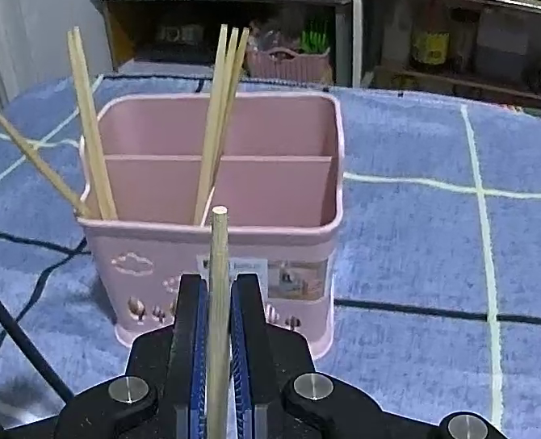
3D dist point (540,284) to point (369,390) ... 17 centimeters
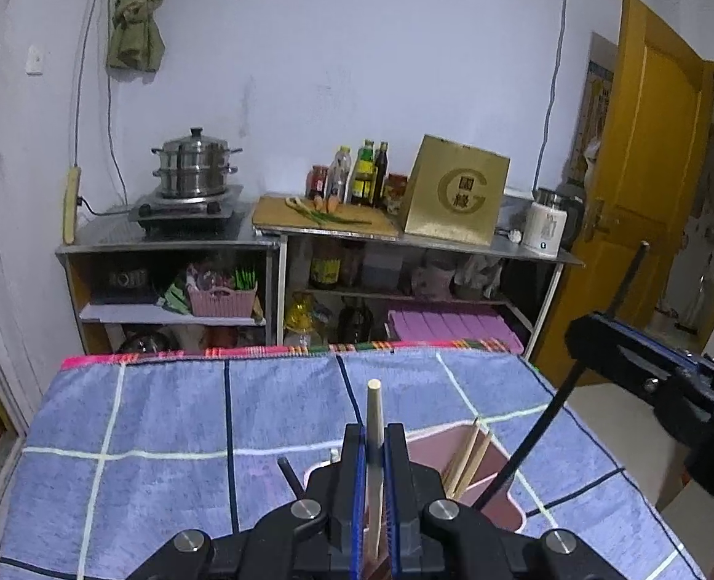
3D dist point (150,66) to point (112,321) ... 96 centimeters
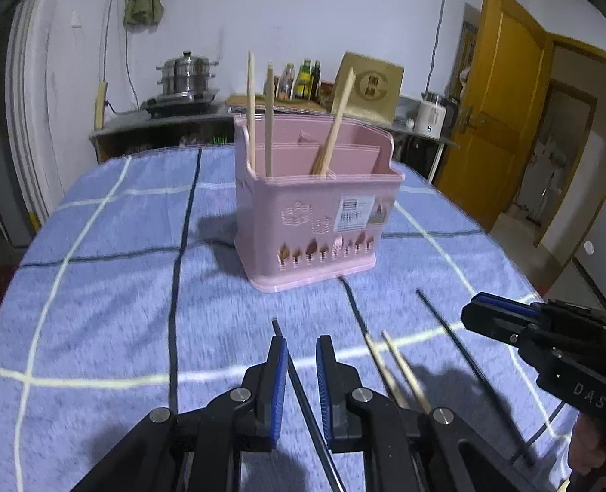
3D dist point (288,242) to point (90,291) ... 21 centimeters
